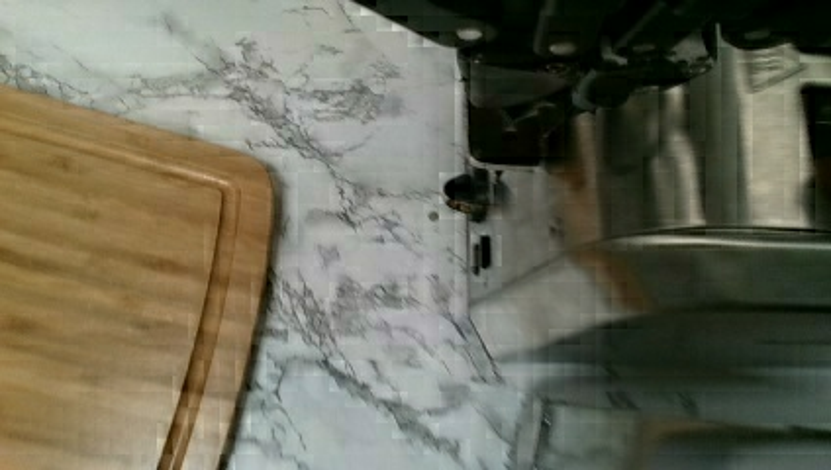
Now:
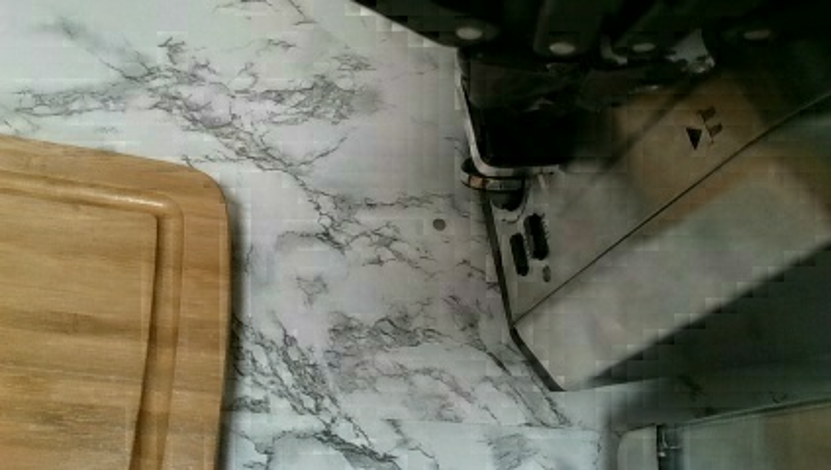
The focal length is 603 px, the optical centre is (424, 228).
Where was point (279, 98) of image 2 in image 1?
[323, 98]
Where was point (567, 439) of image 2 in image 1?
[500, 395]
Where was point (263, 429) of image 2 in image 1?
[281, 352]
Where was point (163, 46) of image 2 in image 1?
[239, 44]
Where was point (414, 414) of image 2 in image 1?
[389, 358]
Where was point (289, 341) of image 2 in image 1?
[307, 292]
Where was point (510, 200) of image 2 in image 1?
[478, 217]
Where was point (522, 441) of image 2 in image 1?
[465, 391]
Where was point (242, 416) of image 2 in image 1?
[267, 340]
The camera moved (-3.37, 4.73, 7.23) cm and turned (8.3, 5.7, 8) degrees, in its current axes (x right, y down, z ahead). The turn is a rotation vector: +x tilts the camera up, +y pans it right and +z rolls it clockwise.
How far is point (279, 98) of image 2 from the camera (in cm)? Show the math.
Same point in image 1: (323, 98)
Lens distortion: small
With the camera's turn undone = (323, 98) rotated by (-8.3, -5.7, -8) degrees = (251, 205)
Shift in y = 205 - 98 = 107 px
Pixels from centre = 205 - 228 = -23 px
Depth = (focal length * move down - pixels from centre * move ahead) / shift = (603 * 4.73 - (-23) * 7.23) / 107 = (2852.19 - (-166.29)) / 107 = 3018.48 / 107 = 28.2 cm
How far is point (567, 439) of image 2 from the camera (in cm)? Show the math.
Same point in image 1: (500, 395)
Lens distortion: small
With the camera's turn undone = (500, 395) rotated by (-8.3, -5.7, -8) degrees = (472, 483)
Shift in x = 472 - 567 = -95 px
Pixels from centre = 472 - 424 = 48 px
Depth = (focal length * move right - pixels from centre * move ahead) / shift = (603 * (-3.37) - 48 * 7.23) / (-95) = (-2032.11 - 347.04) / (-95) = -2379.15 / (-95) = 25.0 cm
